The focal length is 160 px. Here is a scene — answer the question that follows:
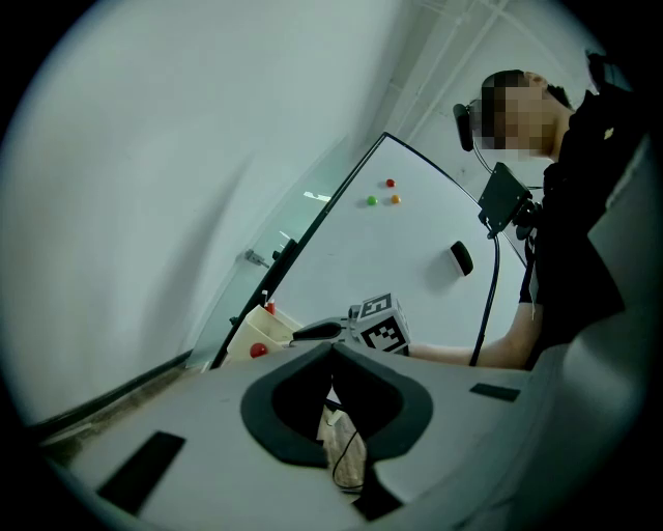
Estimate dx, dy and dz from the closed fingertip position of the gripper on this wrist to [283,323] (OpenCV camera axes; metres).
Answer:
(-0.109, 0.072, 0.206)

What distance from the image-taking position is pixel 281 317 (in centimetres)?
35.4

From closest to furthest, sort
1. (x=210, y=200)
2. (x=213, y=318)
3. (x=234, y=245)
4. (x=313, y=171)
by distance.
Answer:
(x=210, y=200)
(x=234, y=245)
(x=213, y=318)
(x=313, y=171)

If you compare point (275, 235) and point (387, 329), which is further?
point (275, 235)

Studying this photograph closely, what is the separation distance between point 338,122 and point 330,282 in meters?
1.352

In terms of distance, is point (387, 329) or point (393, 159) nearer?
point (387, 329)

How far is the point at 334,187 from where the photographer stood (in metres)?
1.543

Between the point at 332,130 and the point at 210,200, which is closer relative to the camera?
the point at 210,200

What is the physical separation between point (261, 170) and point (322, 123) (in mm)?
591

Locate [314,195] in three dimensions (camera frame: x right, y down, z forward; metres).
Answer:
(-0.154, -0.653, 1.401)

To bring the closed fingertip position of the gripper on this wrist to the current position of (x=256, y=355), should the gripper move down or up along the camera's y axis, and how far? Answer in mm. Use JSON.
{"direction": "down", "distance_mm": 104}

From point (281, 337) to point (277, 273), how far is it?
5.97 inches

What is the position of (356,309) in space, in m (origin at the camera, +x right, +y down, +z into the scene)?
(0.046, 0.079, 0.265)

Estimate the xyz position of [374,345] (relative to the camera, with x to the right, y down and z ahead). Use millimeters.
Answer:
(62, 115, 202)

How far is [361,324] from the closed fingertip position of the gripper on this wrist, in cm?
10.9

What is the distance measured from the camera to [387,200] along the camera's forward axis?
1.438ft

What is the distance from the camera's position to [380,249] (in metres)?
0.412

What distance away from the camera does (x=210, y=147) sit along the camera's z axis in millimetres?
362

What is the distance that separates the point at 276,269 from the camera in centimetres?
36.9

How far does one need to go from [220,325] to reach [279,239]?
33.24 inches

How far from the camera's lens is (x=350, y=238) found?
0.409 meters

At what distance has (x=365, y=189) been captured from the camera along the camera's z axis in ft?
1.433

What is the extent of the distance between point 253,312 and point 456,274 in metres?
0.583

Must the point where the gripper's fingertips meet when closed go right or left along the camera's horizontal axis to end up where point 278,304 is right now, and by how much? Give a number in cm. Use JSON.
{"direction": "left", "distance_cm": 13.7}

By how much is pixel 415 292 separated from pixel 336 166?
1.698 meters

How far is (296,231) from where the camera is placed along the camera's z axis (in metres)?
1.259

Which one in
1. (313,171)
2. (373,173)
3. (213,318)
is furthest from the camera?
(313,171)
